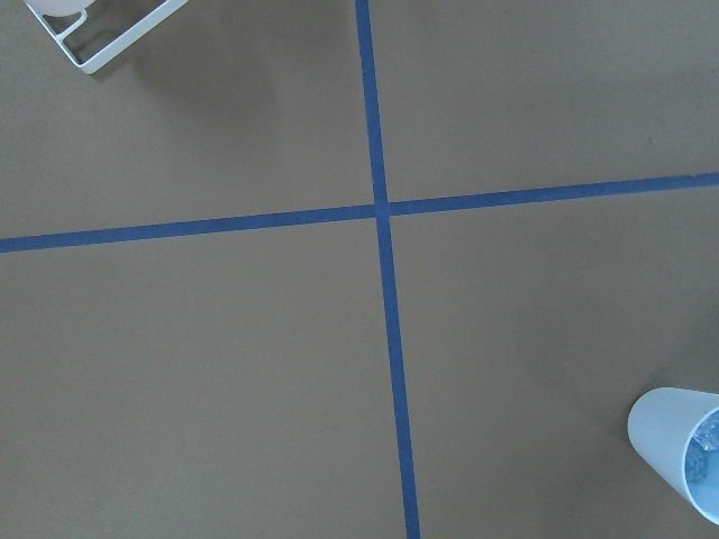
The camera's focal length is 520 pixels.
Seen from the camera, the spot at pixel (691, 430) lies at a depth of 30 cm.
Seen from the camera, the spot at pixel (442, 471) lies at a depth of 38 cm.
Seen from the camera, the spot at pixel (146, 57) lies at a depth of 37 cm.
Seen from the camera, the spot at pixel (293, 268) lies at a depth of 38 cm.
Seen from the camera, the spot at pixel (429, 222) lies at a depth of 38 cm.
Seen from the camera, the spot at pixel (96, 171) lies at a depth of 37 cm.
